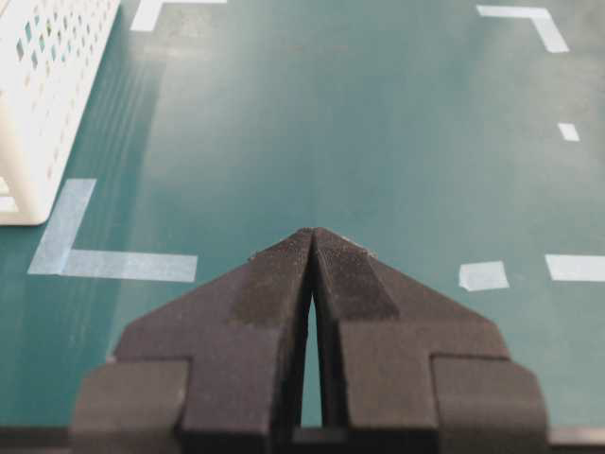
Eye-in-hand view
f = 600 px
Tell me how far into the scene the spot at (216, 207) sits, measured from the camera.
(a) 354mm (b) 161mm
a
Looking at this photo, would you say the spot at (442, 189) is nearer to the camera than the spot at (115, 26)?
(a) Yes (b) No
a
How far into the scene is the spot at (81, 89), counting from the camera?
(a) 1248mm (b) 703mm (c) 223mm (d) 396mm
d
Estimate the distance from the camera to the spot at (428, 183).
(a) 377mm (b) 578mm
a
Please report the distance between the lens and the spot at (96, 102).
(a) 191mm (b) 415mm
b
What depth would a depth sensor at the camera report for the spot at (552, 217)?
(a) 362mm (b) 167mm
a
